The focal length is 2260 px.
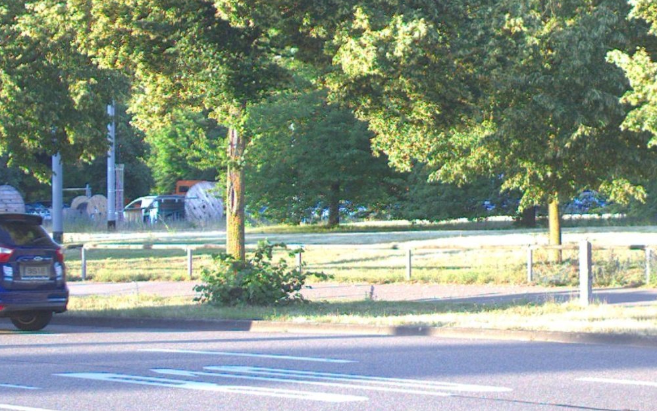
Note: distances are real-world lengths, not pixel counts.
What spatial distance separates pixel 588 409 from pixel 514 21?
1515 cm

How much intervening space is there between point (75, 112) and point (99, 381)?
81.5ft

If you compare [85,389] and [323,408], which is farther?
[85,389]

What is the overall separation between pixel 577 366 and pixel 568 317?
7.98m

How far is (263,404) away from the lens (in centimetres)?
1784

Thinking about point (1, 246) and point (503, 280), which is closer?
point (1, 246)

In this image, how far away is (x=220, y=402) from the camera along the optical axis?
17.9 meters

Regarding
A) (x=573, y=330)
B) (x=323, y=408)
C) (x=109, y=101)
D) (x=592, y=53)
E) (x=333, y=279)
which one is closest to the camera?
(x=323, y=408)

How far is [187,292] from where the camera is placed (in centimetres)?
3773

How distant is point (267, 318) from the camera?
1174 inches

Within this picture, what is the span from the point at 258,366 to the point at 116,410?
5.10 m

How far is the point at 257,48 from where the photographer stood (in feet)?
108

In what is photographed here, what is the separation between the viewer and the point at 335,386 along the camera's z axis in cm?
1957

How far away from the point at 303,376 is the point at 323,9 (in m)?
12.4

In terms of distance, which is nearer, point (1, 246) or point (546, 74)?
point (1, 246)

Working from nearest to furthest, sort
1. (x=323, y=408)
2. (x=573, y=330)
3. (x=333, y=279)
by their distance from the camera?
(x=323, y=408)
(x=573, y=330)
(x=333, y=279)

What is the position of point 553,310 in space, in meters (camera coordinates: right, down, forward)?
(3.09, 1.44, 30.94)

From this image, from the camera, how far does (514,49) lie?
105 ft

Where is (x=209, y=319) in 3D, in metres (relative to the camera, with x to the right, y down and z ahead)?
(-1.59, 1.51, 30.33)

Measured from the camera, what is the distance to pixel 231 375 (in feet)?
68.9

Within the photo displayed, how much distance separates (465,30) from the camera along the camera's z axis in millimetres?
33134

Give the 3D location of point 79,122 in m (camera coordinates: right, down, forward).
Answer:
(-4.97, -1.65, 45.22)

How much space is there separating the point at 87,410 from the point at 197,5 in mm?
16192
